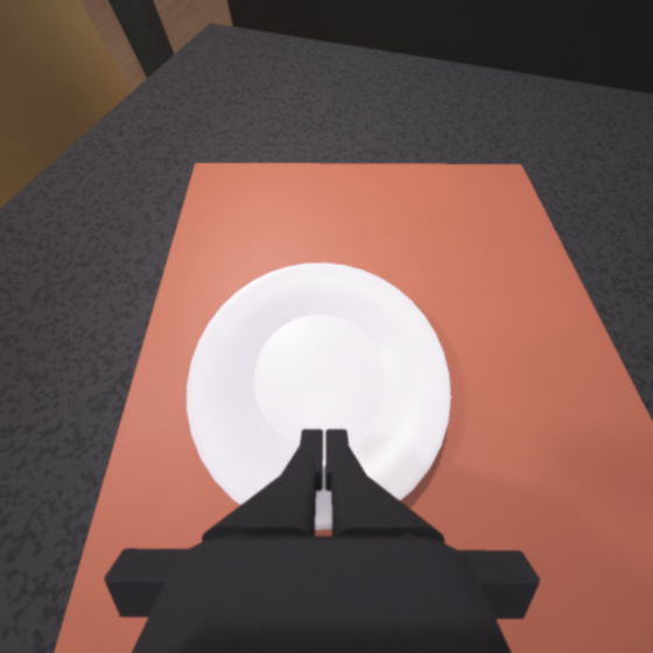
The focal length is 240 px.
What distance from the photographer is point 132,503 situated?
4.71 inches

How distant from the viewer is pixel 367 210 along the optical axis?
200 mm

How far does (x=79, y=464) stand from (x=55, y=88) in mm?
565

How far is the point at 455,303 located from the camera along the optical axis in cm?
16.7

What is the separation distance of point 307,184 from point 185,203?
0.103 metres

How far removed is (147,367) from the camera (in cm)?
14.6

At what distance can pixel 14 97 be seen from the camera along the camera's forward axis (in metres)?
0.325

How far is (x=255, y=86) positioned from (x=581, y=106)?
1.211ft

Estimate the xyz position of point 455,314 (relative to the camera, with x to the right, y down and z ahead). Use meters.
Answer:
(0.089, -0.008, 0.164)

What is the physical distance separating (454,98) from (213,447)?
406mm

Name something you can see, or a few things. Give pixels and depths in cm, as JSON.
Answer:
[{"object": "plate", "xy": [317, 378], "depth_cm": 14.1}]

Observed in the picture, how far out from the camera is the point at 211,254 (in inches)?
7.07

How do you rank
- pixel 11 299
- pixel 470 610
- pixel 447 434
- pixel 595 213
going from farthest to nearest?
pixel 595 213 → pixel 11 299 → pixel 447 434 → pixel 470 610

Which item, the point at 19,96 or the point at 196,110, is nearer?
the point at 196,110

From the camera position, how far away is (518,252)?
18.6 cm

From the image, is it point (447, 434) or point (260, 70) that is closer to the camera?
point (447, 434)

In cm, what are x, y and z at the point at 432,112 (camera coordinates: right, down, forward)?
(11.5, -23.3, 25.9)

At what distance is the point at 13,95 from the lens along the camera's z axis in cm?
32.3
